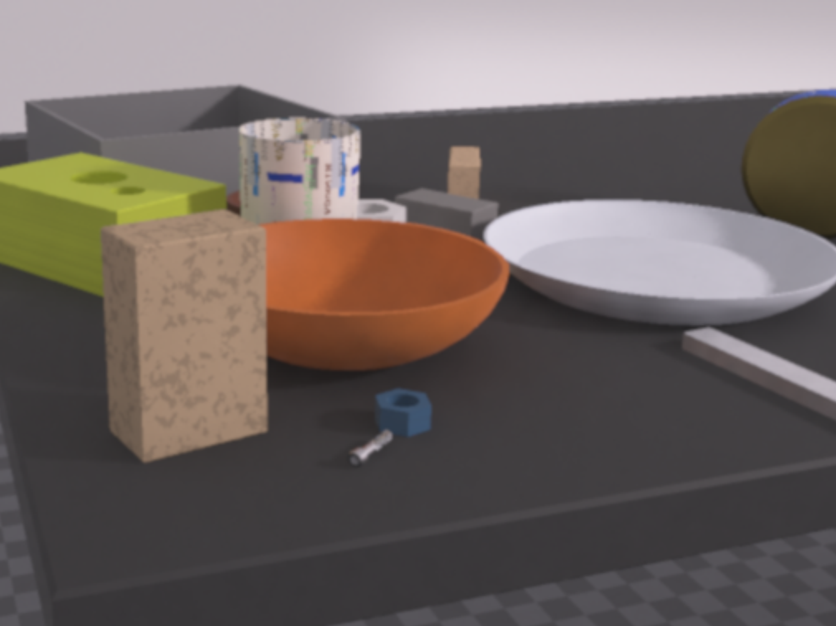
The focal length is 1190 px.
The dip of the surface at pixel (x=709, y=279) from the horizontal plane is 0 deg.
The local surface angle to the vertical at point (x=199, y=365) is 0 deg.
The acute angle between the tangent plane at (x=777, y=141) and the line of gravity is 0 deg.
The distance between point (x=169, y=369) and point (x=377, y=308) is 17.3 cm.
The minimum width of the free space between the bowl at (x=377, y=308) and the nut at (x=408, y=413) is 1.8 cm.
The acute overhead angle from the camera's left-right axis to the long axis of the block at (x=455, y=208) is 35 deg.
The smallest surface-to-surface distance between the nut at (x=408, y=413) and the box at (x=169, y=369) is 4.2 cm.
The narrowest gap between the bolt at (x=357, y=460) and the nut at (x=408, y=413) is 0.7 cm.
